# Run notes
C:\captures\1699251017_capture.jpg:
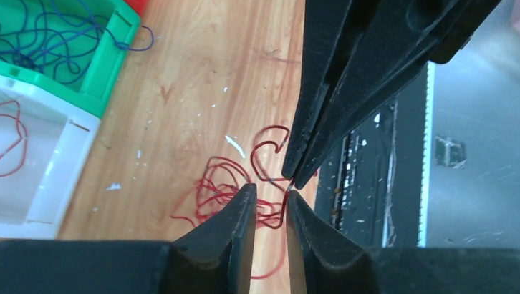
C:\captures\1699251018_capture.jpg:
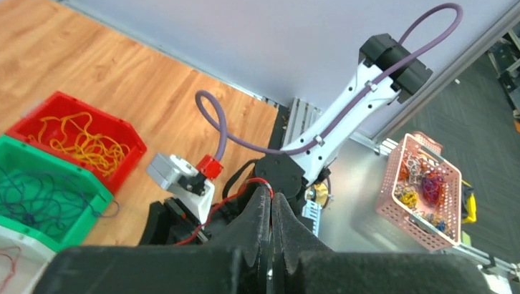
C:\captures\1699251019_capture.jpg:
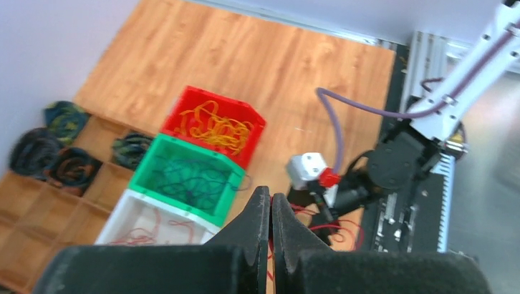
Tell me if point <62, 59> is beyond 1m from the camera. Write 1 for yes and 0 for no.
0

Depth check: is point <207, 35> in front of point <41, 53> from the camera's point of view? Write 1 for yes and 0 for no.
0

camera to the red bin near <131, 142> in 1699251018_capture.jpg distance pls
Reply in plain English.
The red bin near <131, 142> in 1699251018_capture.jpg is at a depth of 0.610m.

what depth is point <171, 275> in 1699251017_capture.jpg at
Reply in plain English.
Point <171, 275> in 1699251017_capture.jpg lies at roughly 0.034m from the camera.

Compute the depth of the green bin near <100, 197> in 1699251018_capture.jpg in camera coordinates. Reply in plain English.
The z-distance from the camera to the green bin near <100, 197> in 1699251018_capture.jpg is 0.523m.

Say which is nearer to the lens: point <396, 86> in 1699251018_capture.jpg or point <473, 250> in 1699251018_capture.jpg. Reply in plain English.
Checking point <396, 86> in 1699251018_capture.jpg against point <473, 250> in 1699251018_capture.jpg, the one with less depth is point <396, 86> in 1699251018_capture.jpg.

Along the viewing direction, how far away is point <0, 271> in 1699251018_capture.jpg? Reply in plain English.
The z-distance from the camera to point <0, 271> in 1699251018_capture.jpg is 0.449m.

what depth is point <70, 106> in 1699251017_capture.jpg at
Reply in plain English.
Point <70, 106> in 1699251017_capture.jpg has a depth from the camera of 0.284m.

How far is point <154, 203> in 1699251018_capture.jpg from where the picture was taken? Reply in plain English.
The depth at point <154, 203> in 1699251018_capture.jpg is 0.338m.

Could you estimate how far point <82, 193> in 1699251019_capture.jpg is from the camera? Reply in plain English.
The camera is separated from point <82, 193> in 1699251019_capture.jpg by 0.594m.

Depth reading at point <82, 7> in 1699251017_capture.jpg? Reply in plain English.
The range from the camera to point <82, 7> in 1699251017_capture.jpg is 0.335m.

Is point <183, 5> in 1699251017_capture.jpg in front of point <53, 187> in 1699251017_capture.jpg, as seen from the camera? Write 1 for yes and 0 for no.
0

